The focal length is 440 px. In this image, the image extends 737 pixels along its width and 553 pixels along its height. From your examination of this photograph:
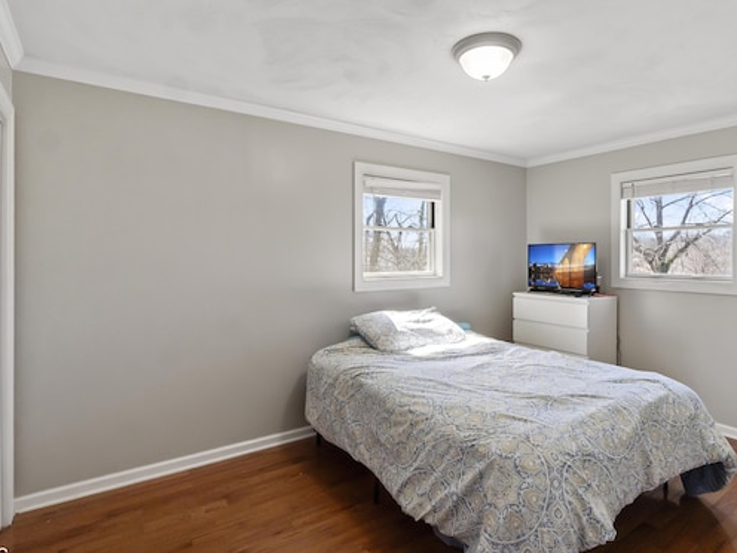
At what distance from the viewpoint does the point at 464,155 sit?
13.9ft

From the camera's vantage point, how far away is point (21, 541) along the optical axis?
230 centimetres

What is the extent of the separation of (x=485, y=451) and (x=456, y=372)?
971mm

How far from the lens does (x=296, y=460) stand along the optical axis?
3.08m

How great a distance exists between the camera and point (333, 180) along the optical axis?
3.51m

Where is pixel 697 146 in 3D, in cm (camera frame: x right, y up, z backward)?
(266, 105, -327)

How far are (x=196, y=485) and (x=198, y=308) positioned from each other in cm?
109

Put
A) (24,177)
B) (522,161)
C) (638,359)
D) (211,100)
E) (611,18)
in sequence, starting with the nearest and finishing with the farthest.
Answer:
(611,18)
(24,177)
(211,100)
(638,359)
(522,161)

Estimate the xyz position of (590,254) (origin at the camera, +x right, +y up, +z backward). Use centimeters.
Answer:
(203, 20, -381)

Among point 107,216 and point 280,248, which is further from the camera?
point 280,248

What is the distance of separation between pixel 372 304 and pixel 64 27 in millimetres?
2561

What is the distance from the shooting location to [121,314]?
2.79 meters

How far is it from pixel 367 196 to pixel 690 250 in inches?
110

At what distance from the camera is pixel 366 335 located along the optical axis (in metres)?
3.28

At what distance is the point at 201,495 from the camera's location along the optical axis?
8.75 feet

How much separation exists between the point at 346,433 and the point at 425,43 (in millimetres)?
2196

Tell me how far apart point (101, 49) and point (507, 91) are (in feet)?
7.60

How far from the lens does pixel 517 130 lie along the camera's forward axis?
357 cm

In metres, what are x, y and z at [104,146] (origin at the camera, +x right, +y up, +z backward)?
(-1.55, 0.78, -2.72)

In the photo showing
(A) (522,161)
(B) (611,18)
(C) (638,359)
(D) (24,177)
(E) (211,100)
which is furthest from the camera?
(A) (522,161)

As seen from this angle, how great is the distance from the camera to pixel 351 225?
11.8ft

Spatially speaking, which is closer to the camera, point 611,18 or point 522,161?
point 611,18
